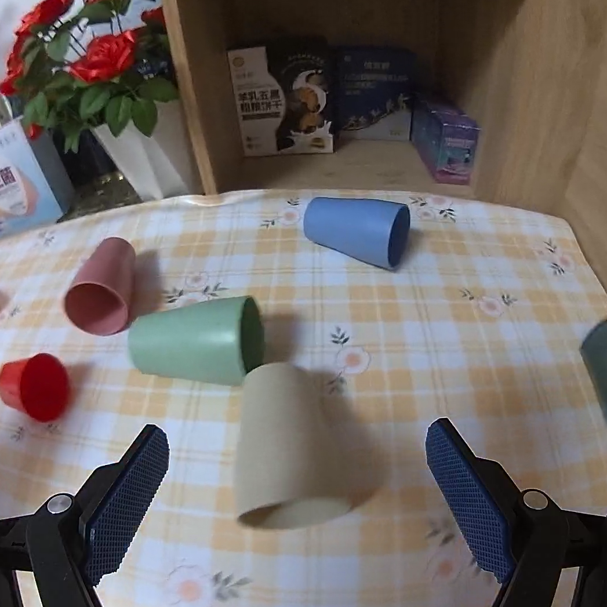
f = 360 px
<question>If a robot asked for the leftmost of the red cup near <33, 385> and the beige cup near <291, 475> picked the red cup near <33, 385>, did it make a mistake?</question>
<answer>no</answer>
<question>Starting at the red cup near <33, 385> in the picture, which direction, right or left, leads horizontally to the beige cup near <291, 475>?</question>
<answer>right</answer>
<question>To reach the blue-white box near <14, 184> from the image centre, should the gripper move towards or away from the image's left edge?</question>
<answer>towards</answer>
